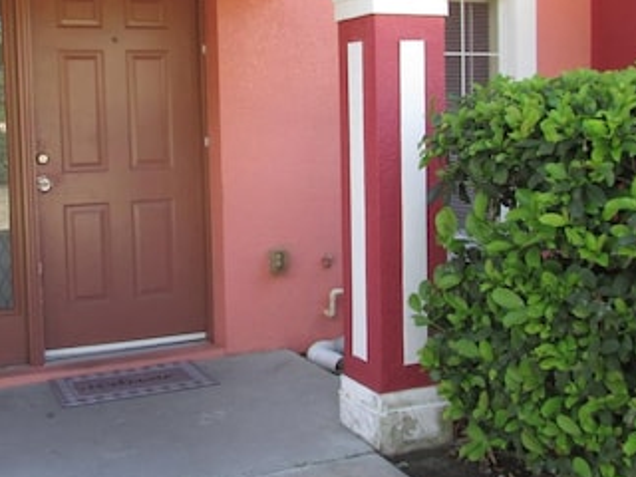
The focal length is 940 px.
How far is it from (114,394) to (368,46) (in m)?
2.40

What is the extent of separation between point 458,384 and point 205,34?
2.80 meters

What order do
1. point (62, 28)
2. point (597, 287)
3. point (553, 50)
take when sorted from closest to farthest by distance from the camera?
1. point (597, 287)
2. point (62, 28)
3. point (553, 50)

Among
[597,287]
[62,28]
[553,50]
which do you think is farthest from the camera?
[553,50]

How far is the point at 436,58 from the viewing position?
439 centimetres

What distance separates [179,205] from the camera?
5800 mm

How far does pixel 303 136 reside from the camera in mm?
5897

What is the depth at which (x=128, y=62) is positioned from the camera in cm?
557

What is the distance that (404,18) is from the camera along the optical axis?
4283 mm

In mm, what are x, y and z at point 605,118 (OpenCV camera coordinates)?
(957, -402, 3103)

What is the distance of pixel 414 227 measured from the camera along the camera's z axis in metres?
4.39

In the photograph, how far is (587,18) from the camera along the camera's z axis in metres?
6.53

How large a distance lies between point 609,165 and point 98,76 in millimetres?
3404

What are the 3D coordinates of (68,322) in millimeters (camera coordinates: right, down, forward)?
(-1475, 495, 5590)

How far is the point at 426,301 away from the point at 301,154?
2.00m

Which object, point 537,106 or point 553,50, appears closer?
point 537,106

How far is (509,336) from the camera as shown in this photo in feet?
12.1

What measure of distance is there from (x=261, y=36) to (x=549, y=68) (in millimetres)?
2082

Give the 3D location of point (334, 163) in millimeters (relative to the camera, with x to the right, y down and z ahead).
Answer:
(108, -482, 6008)

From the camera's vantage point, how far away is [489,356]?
12.2 ft

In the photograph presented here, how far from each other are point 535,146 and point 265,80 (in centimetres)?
267

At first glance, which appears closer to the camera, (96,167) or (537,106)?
(537,106)

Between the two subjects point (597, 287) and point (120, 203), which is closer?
point (597, 287)
